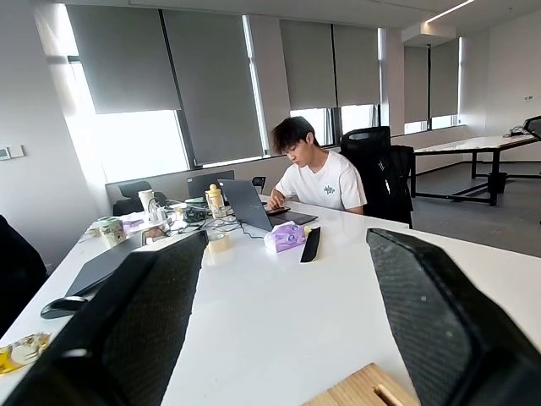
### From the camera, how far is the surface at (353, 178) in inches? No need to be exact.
about 45 inches

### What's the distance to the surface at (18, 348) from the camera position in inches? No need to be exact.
about 18 inches

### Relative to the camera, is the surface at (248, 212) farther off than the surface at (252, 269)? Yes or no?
yes

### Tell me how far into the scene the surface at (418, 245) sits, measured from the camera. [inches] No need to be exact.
about 3 inches

